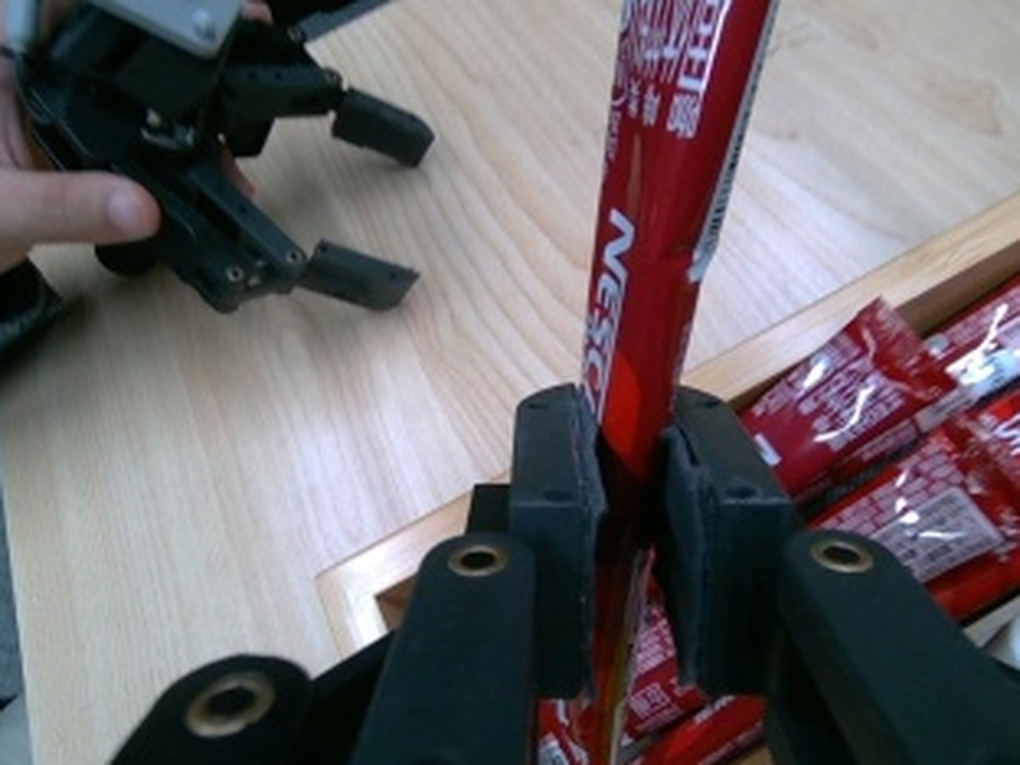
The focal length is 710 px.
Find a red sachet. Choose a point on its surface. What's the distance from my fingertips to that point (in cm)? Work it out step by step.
Where the fingertips would meet: at (614, 434), depth ≈ 11.2 cm
Red sachet: at (861, 400), depth ≈ 15.7 cm
Ahead = object depth - fingertip depth = 15.7 - 11.2 = 4.5 cm
Right of the fingertips ≈ 5.8 cm
Down from the fingertips ≈ -0.5 cm
Total distance = √(ahead² + right² + down²) = √(4.5² + 5.8² + (-0.5)²) = 7.4 cm
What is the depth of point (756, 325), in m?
0.259
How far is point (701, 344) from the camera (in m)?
0.260
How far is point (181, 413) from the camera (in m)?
0.286
